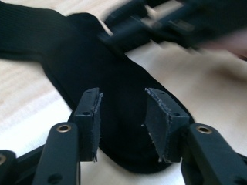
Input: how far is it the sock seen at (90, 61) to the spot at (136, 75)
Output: ~1.9 in
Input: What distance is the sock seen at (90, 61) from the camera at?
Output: ~6.5 in
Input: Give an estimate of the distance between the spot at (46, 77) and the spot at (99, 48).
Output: ~2.5 in
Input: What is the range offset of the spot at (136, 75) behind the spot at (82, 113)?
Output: ~3.7 in
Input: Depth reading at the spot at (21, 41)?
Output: ~6.8 in
